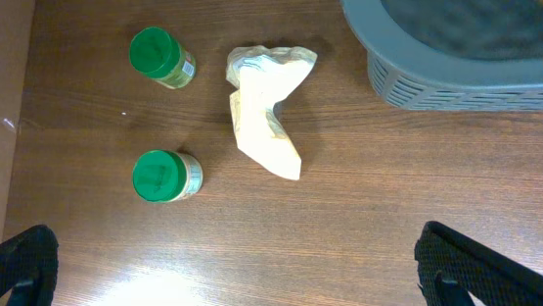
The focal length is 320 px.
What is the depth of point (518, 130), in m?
0.39
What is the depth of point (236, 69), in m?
0.43
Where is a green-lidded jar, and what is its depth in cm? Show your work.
Location: (161, 59)
Edge pixels: (136, 35), (186, 85)
Size in the image = √((186 - 136)² + (85 - 35)²) = 71 px
Actual size ≈ 9.9 cm
Depth = focal length · actual size / size in the image = 320 · 9.9 / 71 = 44.6 cm
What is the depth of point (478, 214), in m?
0.39
